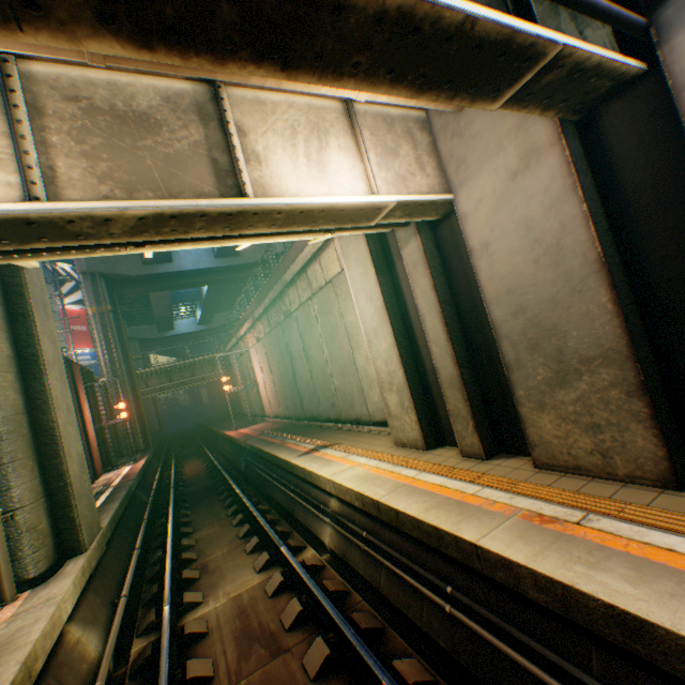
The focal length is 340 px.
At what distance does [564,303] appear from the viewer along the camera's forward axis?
412 cm

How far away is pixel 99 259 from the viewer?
25.6 meters

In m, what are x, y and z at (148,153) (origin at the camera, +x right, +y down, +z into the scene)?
(-2.00, -1.95, 3.53)

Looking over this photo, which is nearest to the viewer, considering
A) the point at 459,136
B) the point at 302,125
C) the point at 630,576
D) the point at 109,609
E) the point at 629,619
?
the point at 629,619

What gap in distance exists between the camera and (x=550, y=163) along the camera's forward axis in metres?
3.93

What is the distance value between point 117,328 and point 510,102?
29.4m

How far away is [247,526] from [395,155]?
876cm

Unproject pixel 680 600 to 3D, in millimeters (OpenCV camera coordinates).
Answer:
(2336, 1788, 2369)

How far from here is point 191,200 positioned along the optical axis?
137 inches

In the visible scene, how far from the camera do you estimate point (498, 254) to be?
4742 millimetres

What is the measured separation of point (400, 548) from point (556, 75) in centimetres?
582

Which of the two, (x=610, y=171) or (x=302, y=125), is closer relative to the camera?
(x=610, y=171)

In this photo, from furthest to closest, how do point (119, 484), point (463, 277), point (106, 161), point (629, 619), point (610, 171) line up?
point (119, 484)
point (463, 277)
point (610, 171)
point (106, 161)
point (629, 619)

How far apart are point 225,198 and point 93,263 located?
2794cm

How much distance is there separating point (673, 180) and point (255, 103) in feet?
15.0

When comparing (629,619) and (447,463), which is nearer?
(629,619)

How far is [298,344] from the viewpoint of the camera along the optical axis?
14.7 meters

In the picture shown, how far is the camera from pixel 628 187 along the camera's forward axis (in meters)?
3.65

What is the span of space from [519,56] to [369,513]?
20.3 feet

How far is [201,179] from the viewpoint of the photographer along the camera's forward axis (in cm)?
372

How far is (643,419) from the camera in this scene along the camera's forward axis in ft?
12.0

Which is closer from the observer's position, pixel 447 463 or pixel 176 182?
pixel 176 182

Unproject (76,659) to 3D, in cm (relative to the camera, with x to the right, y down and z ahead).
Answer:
(-368, 439, 474)
